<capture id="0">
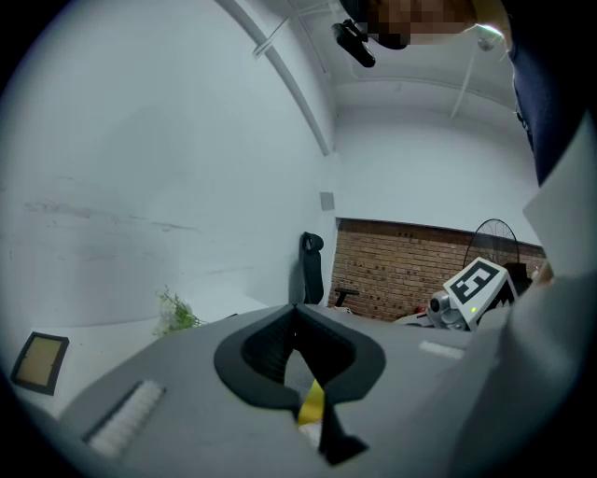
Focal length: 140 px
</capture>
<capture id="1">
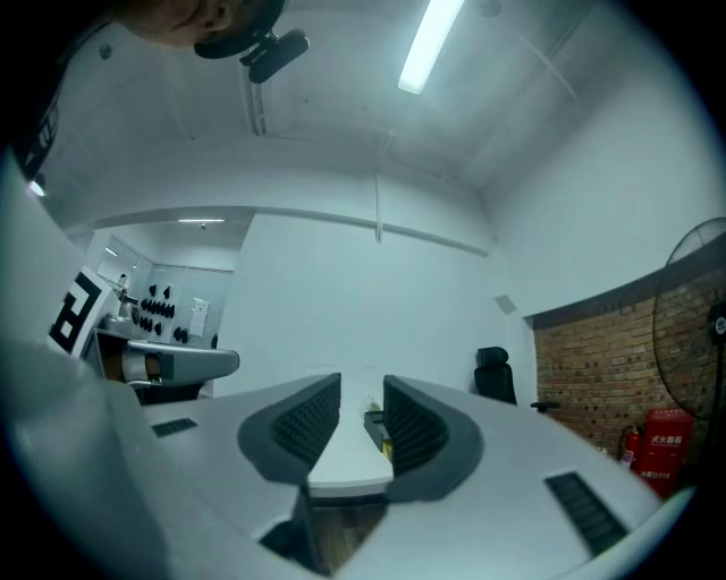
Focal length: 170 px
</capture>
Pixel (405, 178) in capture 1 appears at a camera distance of 1.65 m.
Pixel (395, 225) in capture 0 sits 1.41 m from the camera.
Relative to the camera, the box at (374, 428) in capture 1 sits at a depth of 0.62 m.
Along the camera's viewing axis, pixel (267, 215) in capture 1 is 1.21 m out.
